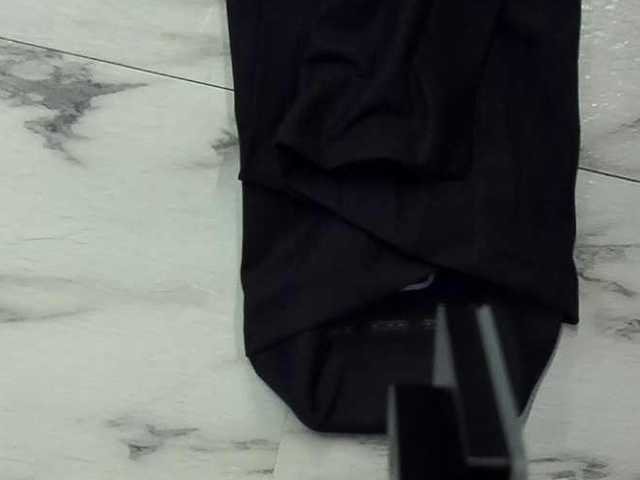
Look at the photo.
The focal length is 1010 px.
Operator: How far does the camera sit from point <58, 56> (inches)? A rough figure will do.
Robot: 21
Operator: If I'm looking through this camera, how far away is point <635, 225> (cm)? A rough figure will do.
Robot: 59
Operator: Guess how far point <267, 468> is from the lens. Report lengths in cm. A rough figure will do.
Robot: 57
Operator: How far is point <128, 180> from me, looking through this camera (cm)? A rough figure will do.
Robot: 54
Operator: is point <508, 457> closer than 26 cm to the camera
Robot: Yep.
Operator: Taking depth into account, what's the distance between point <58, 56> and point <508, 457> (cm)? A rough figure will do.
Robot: 46
